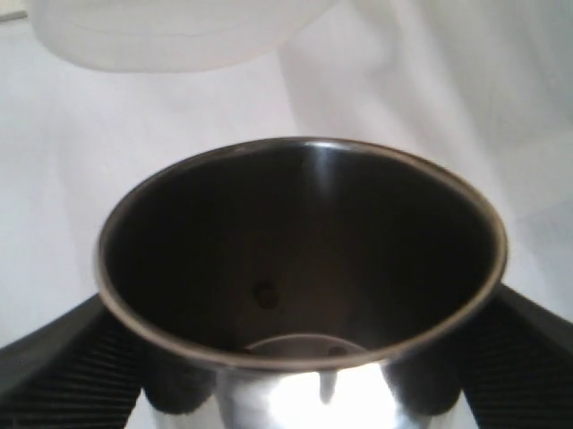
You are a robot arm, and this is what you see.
From the camera, how far is pixel (516, 320) (cm)? Digits only.
9

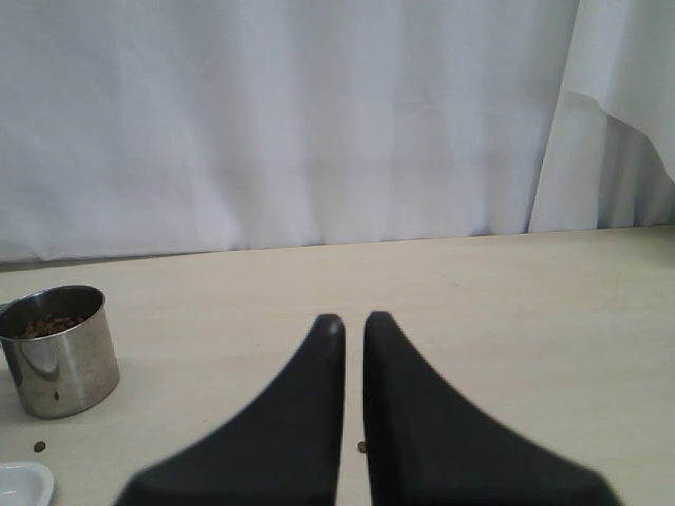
From the camera, how far is pixel (54, 285) (cm)? Digits only.
63

